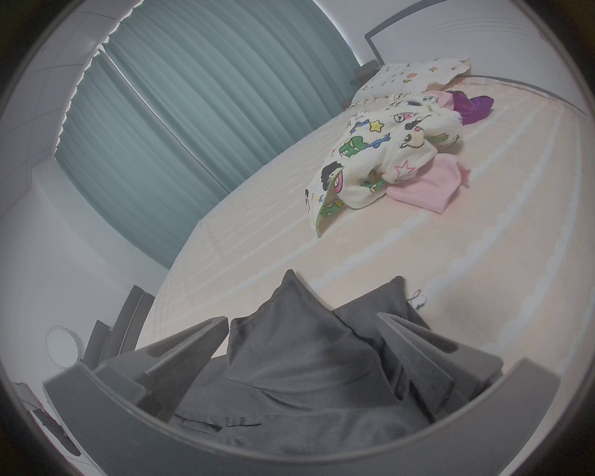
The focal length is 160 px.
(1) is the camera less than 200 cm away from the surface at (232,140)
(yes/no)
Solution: yes
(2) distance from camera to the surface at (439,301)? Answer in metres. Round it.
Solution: Approximately 0.11 m.
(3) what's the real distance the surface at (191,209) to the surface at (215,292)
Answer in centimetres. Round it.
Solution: I'd say 169 cm.
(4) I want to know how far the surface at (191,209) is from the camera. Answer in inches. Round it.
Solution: 64 in.
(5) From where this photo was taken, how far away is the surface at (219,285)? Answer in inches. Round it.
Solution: About 13 in.
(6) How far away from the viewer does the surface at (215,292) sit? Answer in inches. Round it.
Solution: Somewhere near 13 in.
